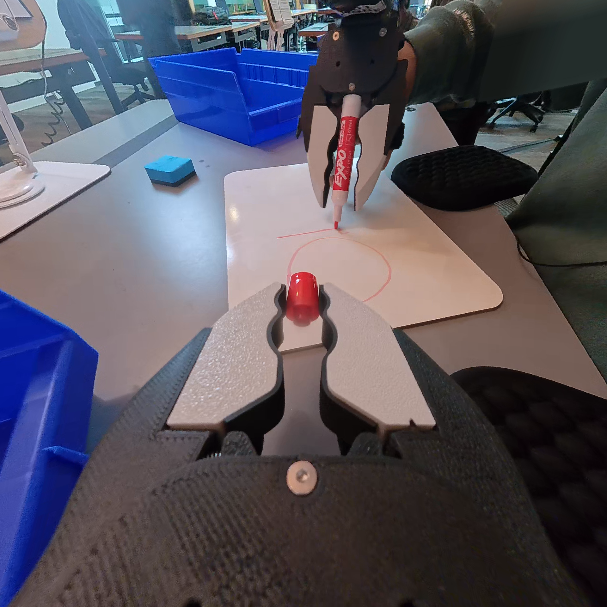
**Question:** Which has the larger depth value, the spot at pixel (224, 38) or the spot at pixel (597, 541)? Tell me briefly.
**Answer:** The farther one is the spot at pixel (224, 38).

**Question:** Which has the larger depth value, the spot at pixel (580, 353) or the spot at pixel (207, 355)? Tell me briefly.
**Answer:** The farther one is the spot at pixel (580, 353).

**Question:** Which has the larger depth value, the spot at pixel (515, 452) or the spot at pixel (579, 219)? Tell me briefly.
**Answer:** The farther one is the spot at pixel (579, 219).

